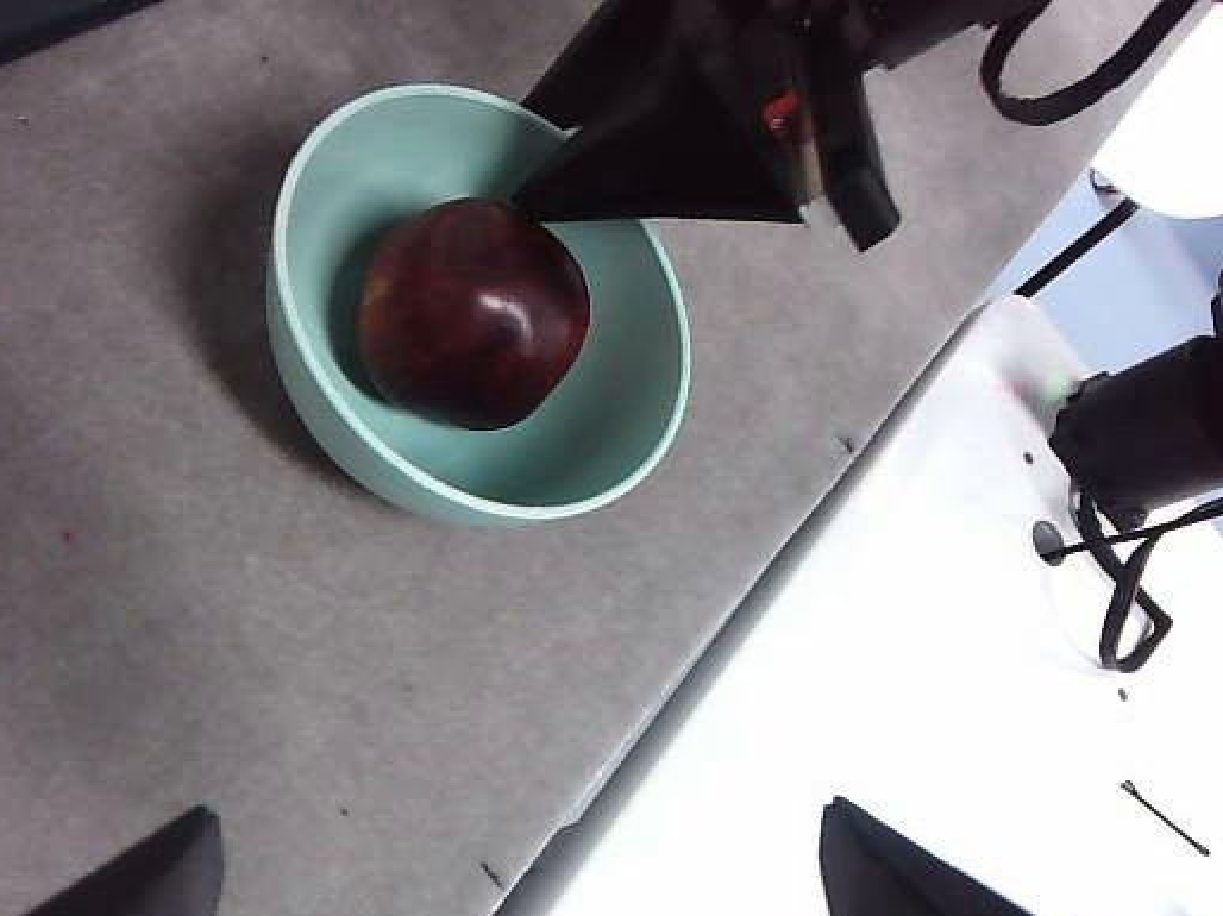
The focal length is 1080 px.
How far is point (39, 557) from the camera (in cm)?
26.1
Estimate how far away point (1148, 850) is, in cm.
43.6
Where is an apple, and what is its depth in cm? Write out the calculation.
Pixel: (472, 303)
Opposite edges: (369, 263), (569, 363)
Apparent span = sqrt((569 - 369)**2 + (363 - 263)**2) = 224 px
True span ~ 5.9 cm
Distance from the camera = focal length * true span / apparent span = 1080 * 5.9 / 224 = 28.4 cm
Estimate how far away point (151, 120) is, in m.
0.304
